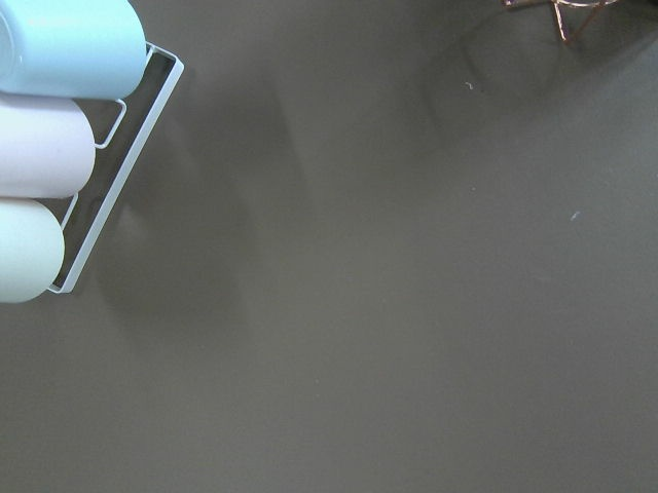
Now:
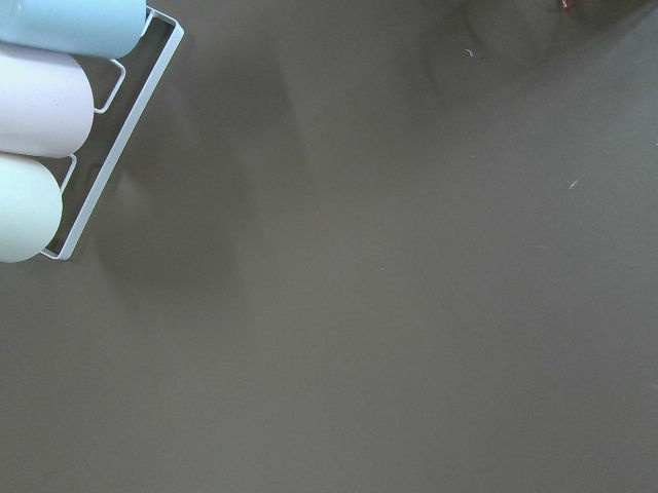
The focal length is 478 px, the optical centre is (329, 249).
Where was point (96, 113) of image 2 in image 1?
[97, 149]
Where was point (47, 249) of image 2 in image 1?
[52, 285]
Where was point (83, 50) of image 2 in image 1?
[85, 95]
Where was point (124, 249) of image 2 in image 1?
[126, 283]
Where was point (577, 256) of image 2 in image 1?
[579, 289]
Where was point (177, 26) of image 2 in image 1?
[177, 61]
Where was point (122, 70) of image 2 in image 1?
[123, 106]
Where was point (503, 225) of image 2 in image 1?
[504, 258]
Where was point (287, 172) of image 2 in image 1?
[288, 205]
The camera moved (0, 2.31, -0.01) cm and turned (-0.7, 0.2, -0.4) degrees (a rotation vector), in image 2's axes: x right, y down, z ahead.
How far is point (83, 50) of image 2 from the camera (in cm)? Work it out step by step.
Match in image 1: (85, 95)
Lens distortion: small
Without the rotation = (85, 95) rotated by (0.7, -0.2, 0.4) degrees = (83, 87)
Parallax in y = 87 - 50 = 37 px
Pixels from centre = 87 - 249 = -162 px
Depth = (focal length * move down - pixels from centre * move ahead) / parallax = (478 * 2.31 - (-162) * (-0.01)) / 37 = (1104.18 - 1.62) / 37 = 1102.56 / 37 = 29.8 cm
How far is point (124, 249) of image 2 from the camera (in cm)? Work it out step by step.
Match in image 1: (126, 283)
Lens distortion: small
Without the rotation = (126, 283) rotated by (0.7, -0.2, 0.4) degrees = (124, 276)
Parallax in y = 276 - 249 = 27 px
Pixels from centre = 276 - 249 = 27 px
Depth = (focal length * move down - pixels from centre * move ahead) / parallax = (478 * 2.31 - 27 * (-0.01)) / 27 = (1104.18 - (-0.27)) / 27 = 1104.45 / 27 = 40.9 cm
